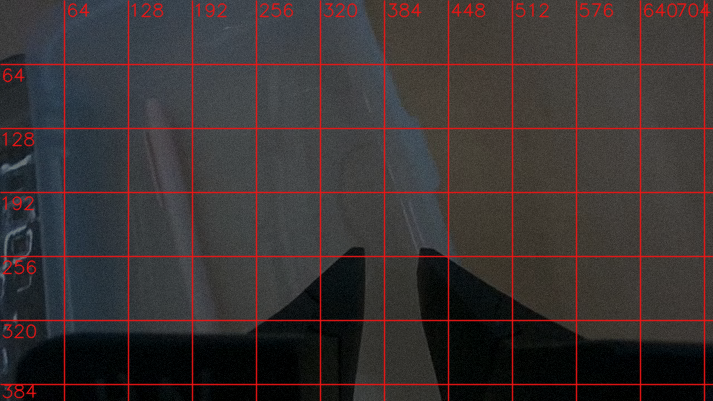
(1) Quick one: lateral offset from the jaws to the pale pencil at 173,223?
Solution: Should be 9.2 centimetres left.
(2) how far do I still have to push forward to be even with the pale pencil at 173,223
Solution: About 4.8 centimetres.
